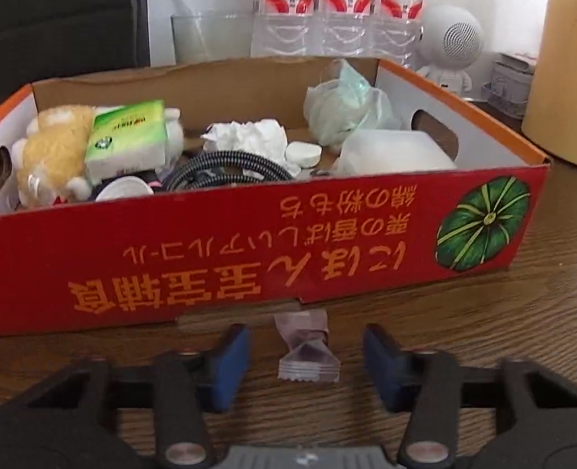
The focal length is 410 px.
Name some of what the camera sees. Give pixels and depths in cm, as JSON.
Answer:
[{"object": "brown wooden table", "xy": [559, 259], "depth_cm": 22.8}]

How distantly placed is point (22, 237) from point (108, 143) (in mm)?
93

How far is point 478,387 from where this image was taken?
88mm

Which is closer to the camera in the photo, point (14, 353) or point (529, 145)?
point (14, 353)

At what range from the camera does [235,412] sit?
148mm

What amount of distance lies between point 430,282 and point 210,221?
0.405 feet

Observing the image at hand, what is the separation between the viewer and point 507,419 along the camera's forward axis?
0.07 m

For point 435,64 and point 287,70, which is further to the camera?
point 435,64

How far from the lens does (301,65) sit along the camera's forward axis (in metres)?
0.34

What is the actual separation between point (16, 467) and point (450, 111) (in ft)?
0.97

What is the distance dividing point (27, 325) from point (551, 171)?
0.43 m

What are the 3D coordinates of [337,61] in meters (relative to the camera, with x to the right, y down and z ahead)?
(0.038, -0.138, 0.308)

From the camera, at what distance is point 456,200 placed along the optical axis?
17.5 cm

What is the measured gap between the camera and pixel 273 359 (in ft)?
0.56

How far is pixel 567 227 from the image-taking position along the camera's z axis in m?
0.26

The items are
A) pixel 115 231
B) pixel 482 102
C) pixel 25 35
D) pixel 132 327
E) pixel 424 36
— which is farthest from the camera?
pixel 482 102

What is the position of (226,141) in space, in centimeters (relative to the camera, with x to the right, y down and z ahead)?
(-4.5, -6.7, 29.2)

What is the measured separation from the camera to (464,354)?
0.559ft
